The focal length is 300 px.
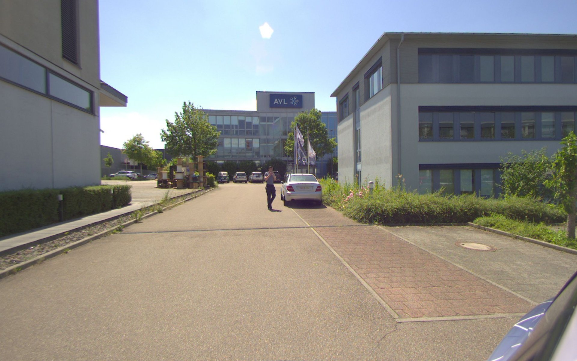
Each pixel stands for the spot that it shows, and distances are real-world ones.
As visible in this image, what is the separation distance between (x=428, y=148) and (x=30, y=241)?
17.4 metres

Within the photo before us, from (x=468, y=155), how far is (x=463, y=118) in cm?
206

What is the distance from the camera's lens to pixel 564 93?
17261 mm

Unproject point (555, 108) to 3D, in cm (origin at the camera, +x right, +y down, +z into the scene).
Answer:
(1584, -386, 1745)

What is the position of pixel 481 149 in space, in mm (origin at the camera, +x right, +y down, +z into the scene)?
(11265, -1509, 17102)

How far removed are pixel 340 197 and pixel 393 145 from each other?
6.40m

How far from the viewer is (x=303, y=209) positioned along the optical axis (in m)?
12.0

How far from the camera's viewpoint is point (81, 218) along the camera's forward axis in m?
8.61

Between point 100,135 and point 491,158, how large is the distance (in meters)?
20.2

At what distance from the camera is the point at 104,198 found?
10.6 metres

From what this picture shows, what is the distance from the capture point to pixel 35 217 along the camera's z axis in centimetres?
724

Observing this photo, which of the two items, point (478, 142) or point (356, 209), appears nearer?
point (356, 209)

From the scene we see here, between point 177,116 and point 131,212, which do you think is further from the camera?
point 177,116

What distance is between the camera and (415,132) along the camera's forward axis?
665 inches

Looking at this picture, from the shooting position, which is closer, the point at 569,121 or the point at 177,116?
the point at 569,121

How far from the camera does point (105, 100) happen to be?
576 inches

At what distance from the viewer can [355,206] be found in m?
9.25

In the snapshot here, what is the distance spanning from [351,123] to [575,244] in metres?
20.1

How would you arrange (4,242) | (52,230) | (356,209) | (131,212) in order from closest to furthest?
(4,242)
(52,230)
(356,209)
(131,212)

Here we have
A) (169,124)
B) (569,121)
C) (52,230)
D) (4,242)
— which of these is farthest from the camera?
(169,124)

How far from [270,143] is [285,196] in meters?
38.2

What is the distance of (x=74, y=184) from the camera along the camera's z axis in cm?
1057

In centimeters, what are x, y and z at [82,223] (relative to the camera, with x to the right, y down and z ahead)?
(-523, 114, 772)
